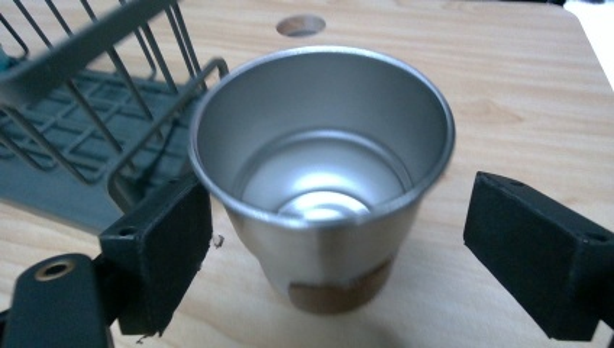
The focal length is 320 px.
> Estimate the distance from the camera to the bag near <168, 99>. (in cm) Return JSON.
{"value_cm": null}
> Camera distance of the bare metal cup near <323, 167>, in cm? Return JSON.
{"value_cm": 13.6}
